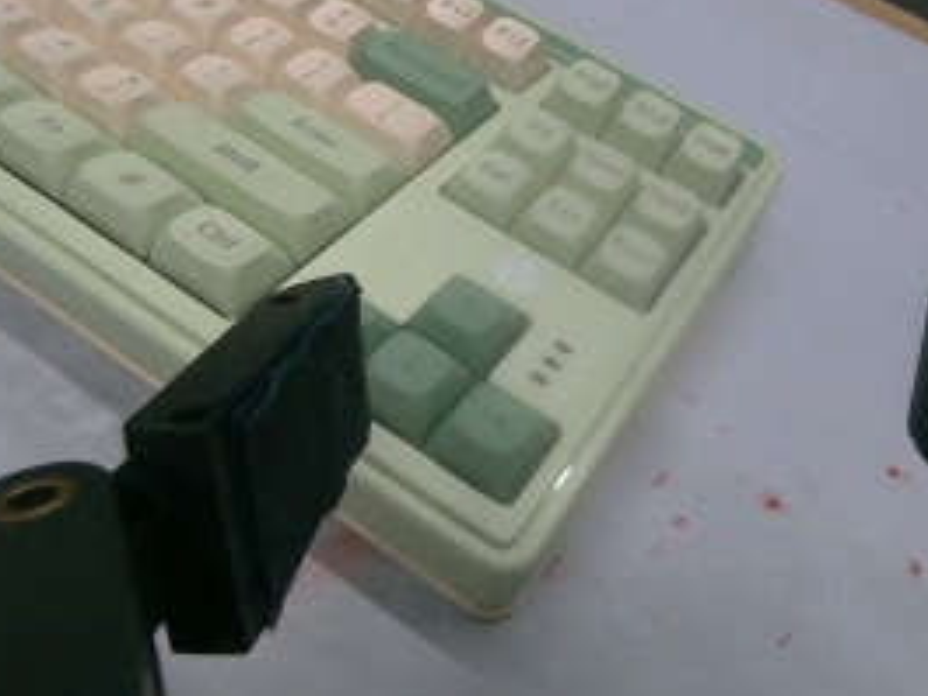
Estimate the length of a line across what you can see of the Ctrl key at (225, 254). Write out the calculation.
Real span ~ 1.6 cm
Edges: (196, 293), (247, 226)
Apparent span = sqrt((247 - 196)**2 + (293 - 226)**2) = 84 px
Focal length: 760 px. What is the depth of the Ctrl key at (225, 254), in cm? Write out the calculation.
Distance = focal length * real span / apparent span = 760 * 1.6 / 84 = 14.5 cm
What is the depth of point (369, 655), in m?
0.135
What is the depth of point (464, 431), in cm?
13.7
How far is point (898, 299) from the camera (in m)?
0.249
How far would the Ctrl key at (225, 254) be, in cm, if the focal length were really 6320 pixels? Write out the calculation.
Distance = focal length * real span / apparent span = 6320 * 1.6 / 84 = 120.4 cm
